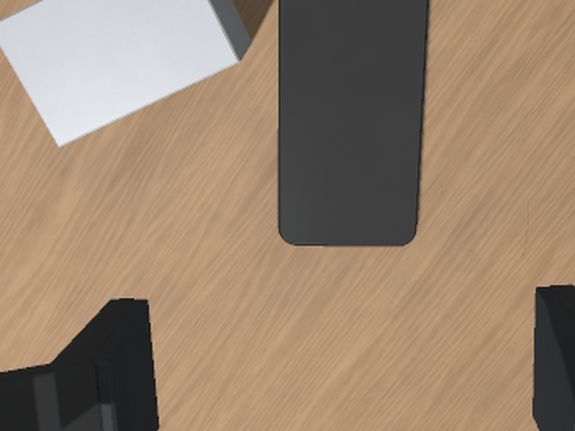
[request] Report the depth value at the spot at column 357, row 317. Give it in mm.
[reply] 430 mm
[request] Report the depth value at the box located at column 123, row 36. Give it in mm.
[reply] 317 mm
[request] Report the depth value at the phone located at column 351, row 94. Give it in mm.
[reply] 383 mm
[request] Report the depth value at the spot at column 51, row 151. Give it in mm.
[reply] 405 mm
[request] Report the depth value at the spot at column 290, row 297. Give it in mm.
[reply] 428 mm
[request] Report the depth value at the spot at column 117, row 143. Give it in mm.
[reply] 403 mm
